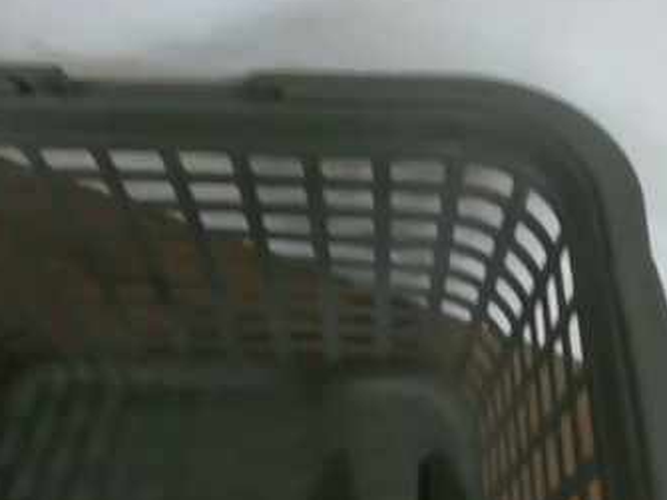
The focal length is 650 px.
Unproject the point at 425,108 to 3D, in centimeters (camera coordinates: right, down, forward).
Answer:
(4.4, -6.8, 30.7)

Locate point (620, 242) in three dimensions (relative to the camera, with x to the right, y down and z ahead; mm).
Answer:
(113, -3, 245)

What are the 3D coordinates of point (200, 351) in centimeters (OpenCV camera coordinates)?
(-9.6, 7.5, 48.8)

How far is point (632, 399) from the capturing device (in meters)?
0.210

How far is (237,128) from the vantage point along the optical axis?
32.6 centimetres

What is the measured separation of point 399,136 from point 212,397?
27.1 cm

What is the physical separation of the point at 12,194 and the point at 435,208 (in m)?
0.236

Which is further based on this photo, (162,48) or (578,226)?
(162,48)

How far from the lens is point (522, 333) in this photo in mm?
357

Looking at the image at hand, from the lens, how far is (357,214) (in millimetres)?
362

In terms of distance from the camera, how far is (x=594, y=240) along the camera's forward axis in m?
0.256

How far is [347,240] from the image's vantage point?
15.05 inches

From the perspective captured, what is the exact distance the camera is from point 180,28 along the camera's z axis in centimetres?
42.8

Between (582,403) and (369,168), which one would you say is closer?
(582,403)

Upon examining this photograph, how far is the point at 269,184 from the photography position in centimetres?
35.5

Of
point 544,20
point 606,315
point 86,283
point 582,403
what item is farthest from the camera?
point 86,283

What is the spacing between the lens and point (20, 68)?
0.338 meters

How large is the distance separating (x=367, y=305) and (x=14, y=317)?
0.244m

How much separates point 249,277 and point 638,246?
0.811ft

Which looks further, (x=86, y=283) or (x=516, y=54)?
(x=86, y=283)

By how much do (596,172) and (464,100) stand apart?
73 mm

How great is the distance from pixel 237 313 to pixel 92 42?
22.4cm

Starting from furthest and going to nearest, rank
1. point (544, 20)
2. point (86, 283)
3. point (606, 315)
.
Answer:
point (86, 283)
point (544, 20)
point (606, 315)
